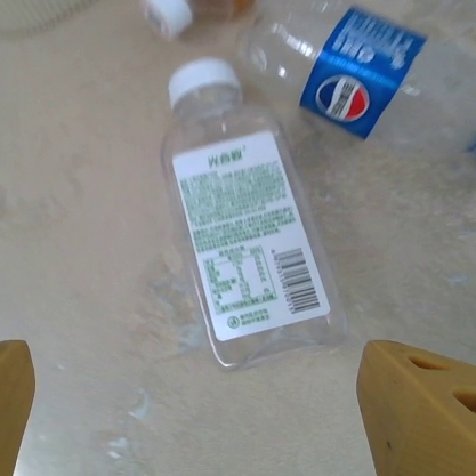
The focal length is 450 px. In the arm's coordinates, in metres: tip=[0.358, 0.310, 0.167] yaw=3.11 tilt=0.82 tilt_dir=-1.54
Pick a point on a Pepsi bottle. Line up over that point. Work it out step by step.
Pepsi bottle: at (365, 72)
Where the gripper would land: (213, 363)
Gap right in the picture ≈ 0.076 m
Gap up in the picture ≈ 0.132 m
Picture right, in the arm's axes = (cos(yaw), sin(yaw)) = (cos(3.11), sin(3.11)) = (-1.000, 0.032)
Picture up, in the arm's axes = (-sin(yaw), cos(yaw)) = (-0.032, -1.000)
Move = gap right * picture right + gap up * picture up = 0.076 * (-1.000, 0.032) + 0.132 * (-0.032, -1.000) = (-0.080, -0.130) m
Goal = tip + move = (0.358, 0.310) + (-0.080, -0.130) = (0.278, 0.180) m
Distance to move = sqrt((-0.080)^2 + (-0.130)^2) = 0.153 m
Lined up already (within 0.02 m)? 0.153 >= 0.02, so no
